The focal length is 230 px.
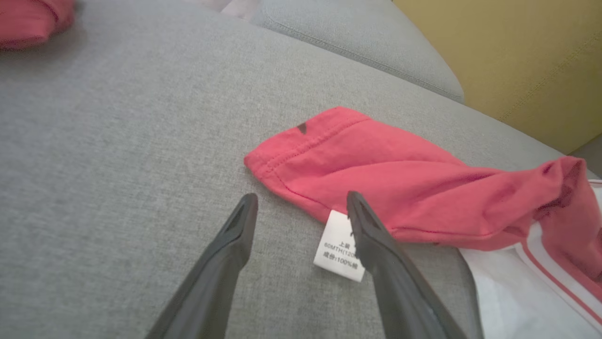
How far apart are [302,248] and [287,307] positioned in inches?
1.13

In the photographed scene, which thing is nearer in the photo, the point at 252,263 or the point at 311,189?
the point at 252,263

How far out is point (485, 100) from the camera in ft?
1.885

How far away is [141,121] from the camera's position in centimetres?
13.6

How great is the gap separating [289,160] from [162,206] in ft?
0.228

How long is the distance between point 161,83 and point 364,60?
17.40 inches

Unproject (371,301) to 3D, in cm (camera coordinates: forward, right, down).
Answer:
(11.8, 3.6, 6.3)

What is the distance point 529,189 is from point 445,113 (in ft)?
0.662

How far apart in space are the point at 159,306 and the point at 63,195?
6.9 centimetres

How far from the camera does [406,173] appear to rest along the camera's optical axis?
13.9 cm

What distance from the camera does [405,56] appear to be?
1.700ft

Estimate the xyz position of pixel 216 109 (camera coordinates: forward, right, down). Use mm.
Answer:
(161, -59, -49)

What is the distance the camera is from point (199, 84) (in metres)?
0.172

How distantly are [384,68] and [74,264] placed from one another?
1.846 feet

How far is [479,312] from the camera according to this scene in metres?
0.132

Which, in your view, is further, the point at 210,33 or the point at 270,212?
the point at 210,33

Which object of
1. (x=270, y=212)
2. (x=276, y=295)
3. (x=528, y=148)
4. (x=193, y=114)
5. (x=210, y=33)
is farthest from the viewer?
(x=528, y=148)

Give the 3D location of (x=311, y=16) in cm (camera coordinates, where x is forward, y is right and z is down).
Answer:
(47.4, 2.1, -34.4)

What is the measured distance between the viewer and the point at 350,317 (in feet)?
0.363

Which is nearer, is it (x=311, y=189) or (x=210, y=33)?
(x=311, y=189)

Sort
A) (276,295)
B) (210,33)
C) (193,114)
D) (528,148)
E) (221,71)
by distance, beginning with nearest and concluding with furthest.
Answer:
(276,295), (193,114), (221,71), (210,33), (528,148)

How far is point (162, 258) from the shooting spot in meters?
0.100

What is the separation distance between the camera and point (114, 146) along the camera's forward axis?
0.122m
